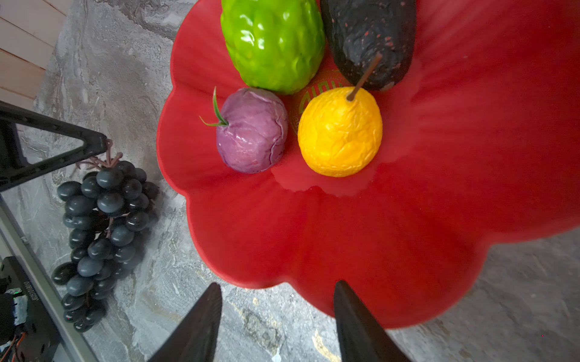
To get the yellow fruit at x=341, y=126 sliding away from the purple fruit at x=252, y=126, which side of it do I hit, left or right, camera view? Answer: Left.
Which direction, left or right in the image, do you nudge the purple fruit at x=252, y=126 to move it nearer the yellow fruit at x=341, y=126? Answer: Right.
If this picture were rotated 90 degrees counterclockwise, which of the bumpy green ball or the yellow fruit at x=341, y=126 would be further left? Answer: The bumpy green ball.
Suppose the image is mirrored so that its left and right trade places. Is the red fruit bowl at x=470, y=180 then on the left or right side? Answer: Left.
